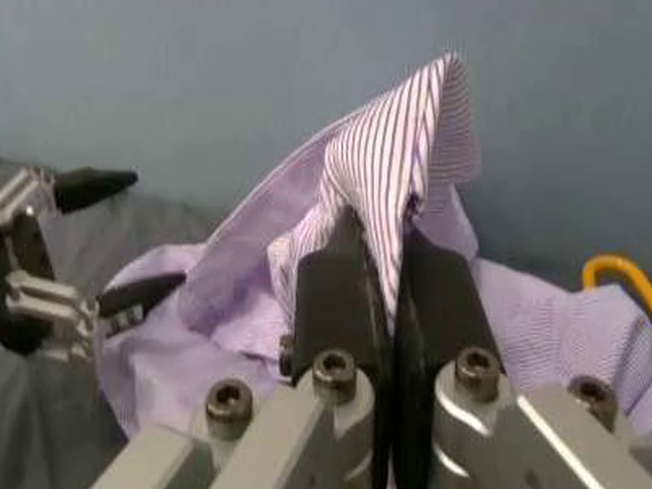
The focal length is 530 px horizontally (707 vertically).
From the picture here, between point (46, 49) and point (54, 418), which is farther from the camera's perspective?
point (46, 49)

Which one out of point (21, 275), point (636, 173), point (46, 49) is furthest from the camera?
point (46, 49)

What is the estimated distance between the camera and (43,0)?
0.711m

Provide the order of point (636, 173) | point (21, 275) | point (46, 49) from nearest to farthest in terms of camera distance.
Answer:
point (21, 275), point (636, 173), point (46, 49)

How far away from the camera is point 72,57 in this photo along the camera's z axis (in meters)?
0.729

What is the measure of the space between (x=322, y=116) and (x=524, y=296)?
305 mm

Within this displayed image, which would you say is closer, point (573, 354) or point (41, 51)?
point (573, 354)

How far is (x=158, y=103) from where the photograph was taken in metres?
0.699

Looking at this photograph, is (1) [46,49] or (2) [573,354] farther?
(1) [46,49]

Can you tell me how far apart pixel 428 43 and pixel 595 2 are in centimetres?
14.9

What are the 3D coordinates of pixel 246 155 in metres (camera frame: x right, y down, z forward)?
(-0.102, -0.086, 0.678)

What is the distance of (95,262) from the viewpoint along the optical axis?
0.597 metres

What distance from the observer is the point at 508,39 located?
1.624 feet

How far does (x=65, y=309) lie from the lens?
1.065 feet

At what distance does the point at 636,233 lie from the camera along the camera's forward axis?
1.711 feet

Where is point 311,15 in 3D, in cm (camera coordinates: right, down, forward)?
(-1.6, -18.3, 56.3)

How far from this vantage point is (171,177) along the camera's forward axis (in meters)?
0.745

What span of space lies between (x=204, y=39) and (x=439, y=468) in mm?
602

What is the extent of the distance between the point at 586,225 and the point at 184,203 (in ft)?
1.630

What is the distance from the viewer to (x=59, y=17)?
0.710 meters

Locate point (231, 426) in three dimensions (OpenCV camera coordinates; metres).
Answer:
(-0.015, 0.022, 0.086)

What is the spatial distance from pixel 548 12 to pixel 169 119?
469 millimetres

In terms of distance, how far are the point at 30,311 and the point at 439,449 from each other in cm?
30.1
